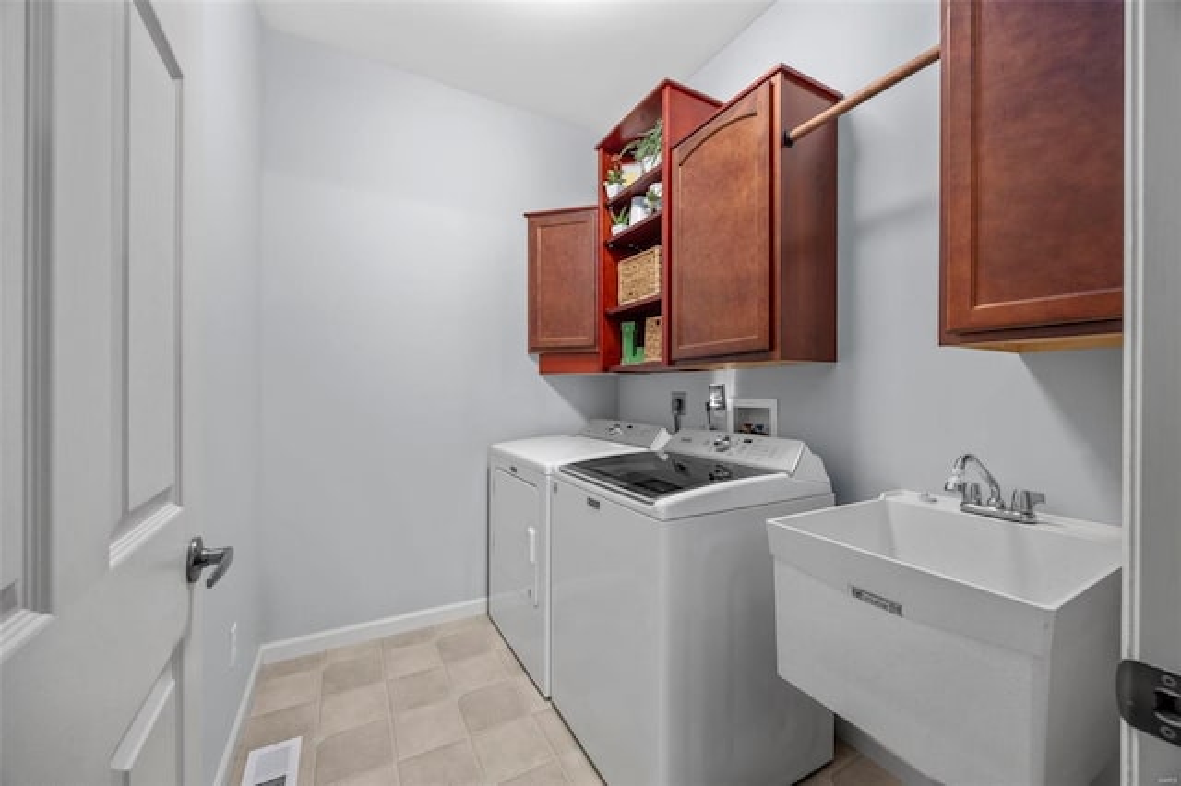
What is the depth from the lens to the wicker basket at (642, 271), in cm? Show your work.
Edges: (662, 247), (619, 305)
Physical size parallel to the image plane: about 34.7 cm
Size in pixels = sqrt((662 - 619)^2 + (305 - 247)^2) = 72 px
Focal length: about 460 px
Distance from the camera = focal length * physical size / size in pixels = 460 * 34.7 / 72 = 221.7 cm
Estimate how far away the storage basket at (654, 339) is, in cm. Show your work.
Edges: (653, 316), (653, 362)
Physical size parallel to the image plane: about 21.6 cm
Size in pixels = 362 - 316 = 46 px
Distance from the camera = focal length * physical size / size in pixels = 460 * 21.6 / 46 = 216.0 cm
